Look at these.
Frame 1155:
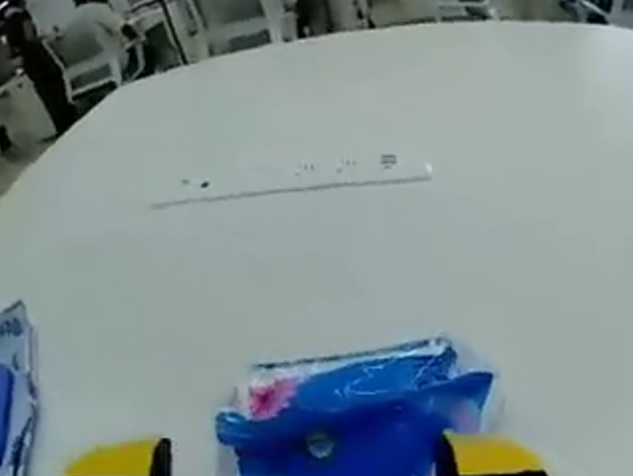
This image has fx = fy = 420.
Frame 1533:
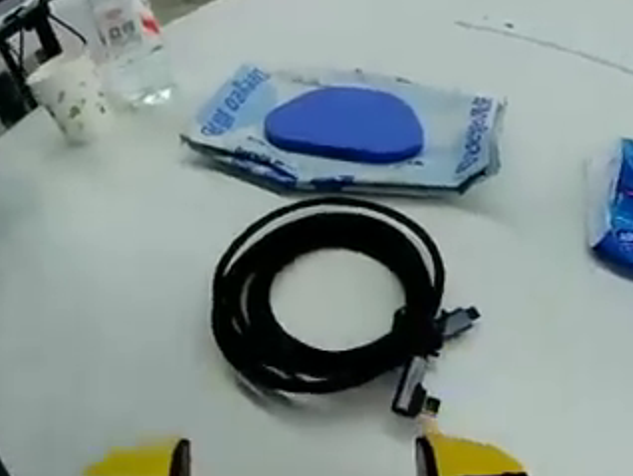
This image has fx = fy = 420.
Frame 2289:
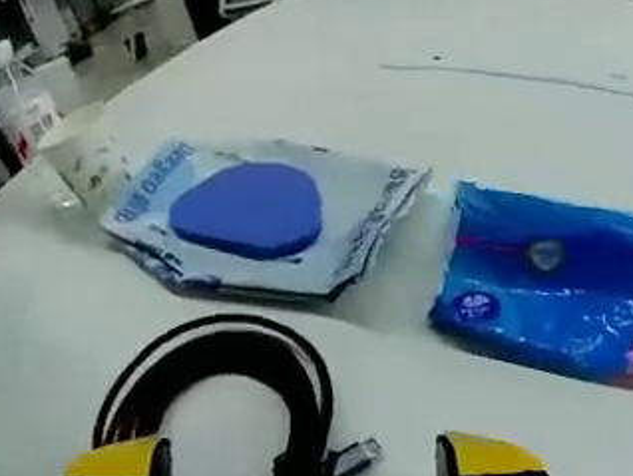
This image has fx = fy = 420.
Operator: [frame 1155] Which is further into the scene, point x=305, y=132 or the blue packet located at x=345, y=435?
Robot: point x=305, y=132
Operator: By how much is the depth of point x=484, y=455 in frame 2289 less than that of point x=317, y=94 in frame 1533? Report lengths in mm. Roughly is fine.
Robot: 209 mm
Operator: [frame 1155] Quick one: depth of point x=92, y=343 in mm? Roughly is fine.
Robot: roughly 329 mm
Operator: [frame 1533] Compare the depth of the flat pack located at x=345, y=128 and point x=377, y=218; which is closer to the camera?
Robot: point x=377, y=218
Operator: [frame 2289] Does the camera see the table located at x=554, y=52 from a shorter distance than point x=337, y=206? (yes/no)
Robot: no
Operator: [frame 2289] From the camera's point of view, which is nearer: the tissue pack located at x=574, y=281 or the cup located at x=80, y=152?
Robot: the tissue pack
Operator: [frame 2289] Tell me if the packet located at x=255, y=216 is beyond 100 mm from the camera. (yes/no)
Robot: yes
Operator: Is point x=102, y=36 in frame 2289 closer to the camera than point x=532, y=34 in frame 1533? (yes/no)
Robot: no
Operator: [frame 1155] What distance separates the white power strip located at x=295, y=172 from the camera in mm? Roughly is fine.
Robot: roughly 463 mm
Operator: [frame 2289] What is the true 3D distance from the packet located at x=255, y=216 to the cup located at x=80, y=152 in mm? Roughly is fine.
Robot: roughly 151 mm
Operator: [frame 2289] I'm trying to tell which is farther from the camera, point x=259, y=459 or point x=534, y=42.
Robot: point x=534, y=42
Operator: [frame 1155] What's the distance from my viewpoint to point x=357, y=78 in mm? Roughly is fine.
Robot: roughly 653 mm
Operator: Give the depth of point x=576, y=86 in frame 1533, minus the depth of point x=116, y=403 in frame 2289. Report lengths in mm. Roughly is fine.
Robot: 137 mm
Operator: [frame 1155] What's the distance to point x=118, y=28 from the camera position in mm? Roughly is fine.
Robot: roughly 2401 mm
